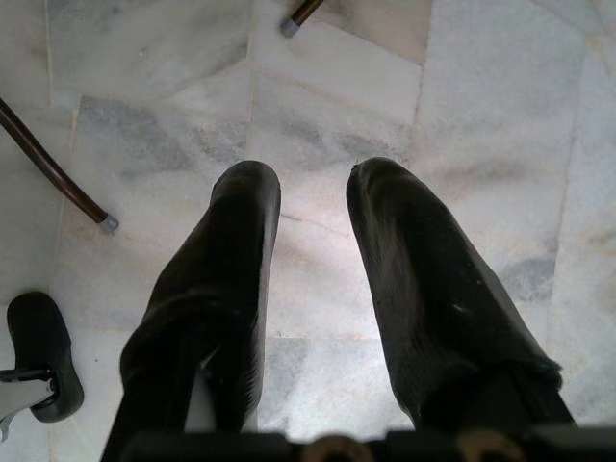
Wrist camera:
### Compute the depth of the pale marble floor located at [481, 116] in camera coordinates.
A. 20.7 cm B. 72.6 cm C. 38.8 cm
B. 72.6 cm

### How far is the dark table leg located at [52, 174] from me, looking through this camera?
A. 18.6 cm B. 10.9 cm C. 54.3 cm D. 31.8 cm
C. 54.3 cm

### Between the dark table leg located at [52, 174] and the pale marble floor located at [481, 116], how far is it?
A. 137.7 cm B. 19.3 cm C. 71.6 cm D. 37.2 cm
C. 71.6 cm

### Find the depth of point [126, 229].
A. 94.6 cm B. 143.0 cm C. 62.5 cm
C. 62.5 cm

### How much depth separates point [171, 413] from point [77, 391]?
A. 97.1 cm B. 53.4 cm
B. 53.4 cm

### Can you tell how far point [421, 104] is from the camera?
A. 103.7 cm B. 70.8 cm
B. 70.8 cm

